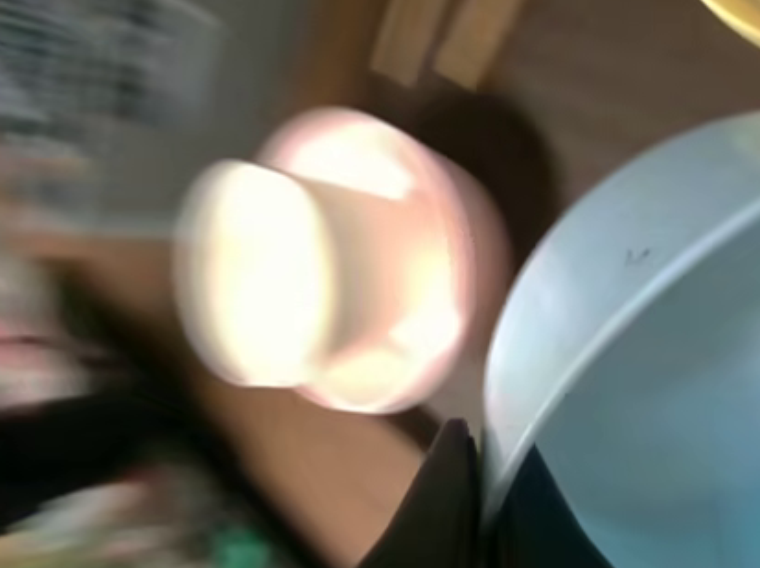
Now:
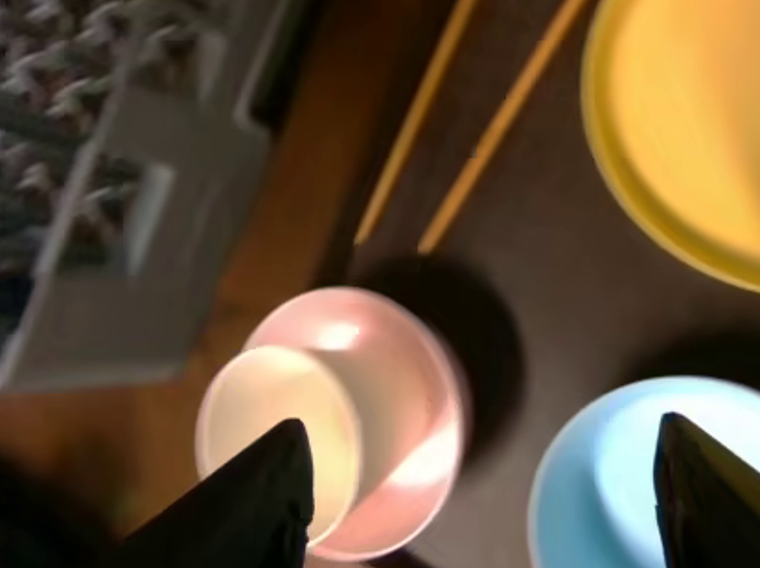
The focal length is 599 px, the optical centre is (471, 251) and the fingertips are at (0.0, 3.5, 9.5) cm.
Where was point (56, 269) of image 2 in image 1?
[115, 113]
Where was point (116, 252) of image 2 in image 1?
[157, 93]
